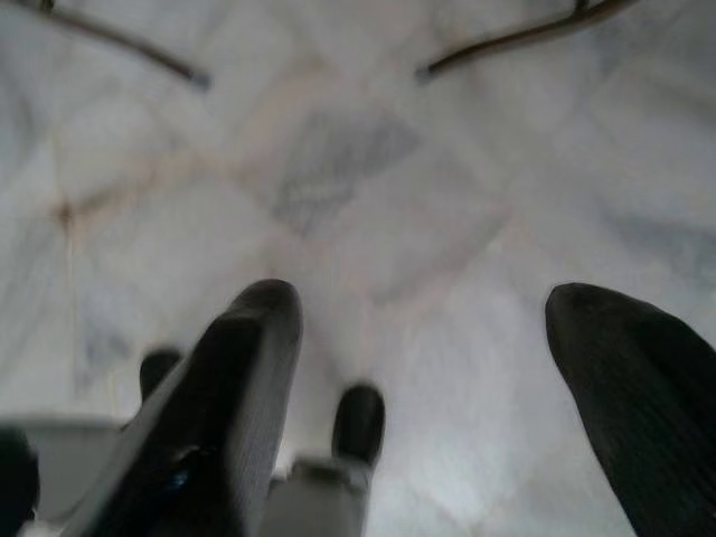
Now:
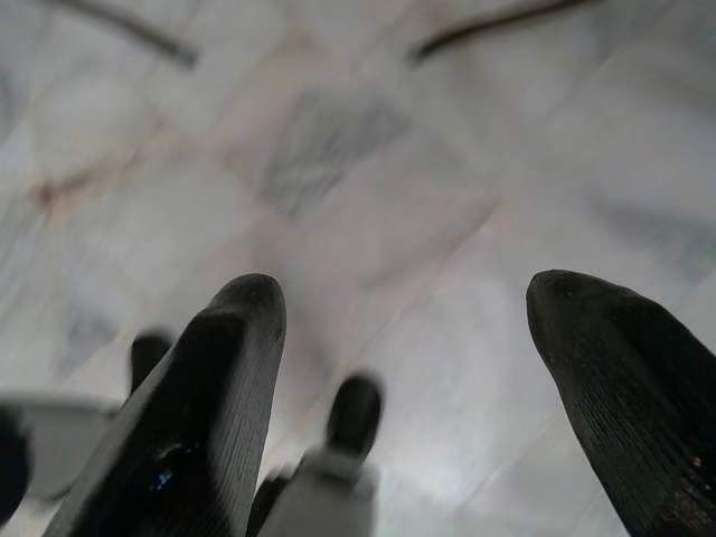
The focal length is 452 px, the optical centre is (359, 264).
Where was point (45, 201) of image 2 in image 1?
[64, 222]
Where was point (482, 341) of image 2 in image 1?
[495, 354]
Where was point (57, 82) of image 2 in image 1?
[76, 106]
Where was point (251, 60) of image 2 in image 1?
[263, 82]
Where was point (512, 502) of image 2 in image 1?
[529, 517]
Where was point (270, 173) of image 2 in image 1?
[282, 191]
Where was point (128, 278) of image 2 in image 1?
[144, 295]
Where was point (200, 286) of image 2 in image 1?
[215, 303]
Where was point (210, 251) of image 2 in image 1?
[225, 267]
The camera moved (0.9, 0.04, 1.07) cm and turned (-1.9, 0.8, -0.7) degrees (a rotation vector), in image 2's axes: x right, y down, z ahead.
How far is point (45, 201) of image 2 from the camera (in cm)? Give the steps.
Same point in image 1: (64, 222)
Lens distortion: small
Corrected for the turn = (64, 222) rotated by (1.9, -0.8, 0.7) degrees = (54, 203)
Parallax in x = 54 - 45 = 9 px, too small to triangulate
Depth by eye: about 74.2 cm
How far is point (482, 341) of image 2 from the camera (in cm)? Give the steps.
Same point in image 1: (495, 354)
Lens distortion: small
Corrected for the turn = (495, 354) rotated by (1.9, -0.8, 0.7) degrees = (486, 340)
Parallax in x = 486 - 482 = 4 px, too small to triangulate
Depth by eye: about 64.8 cm
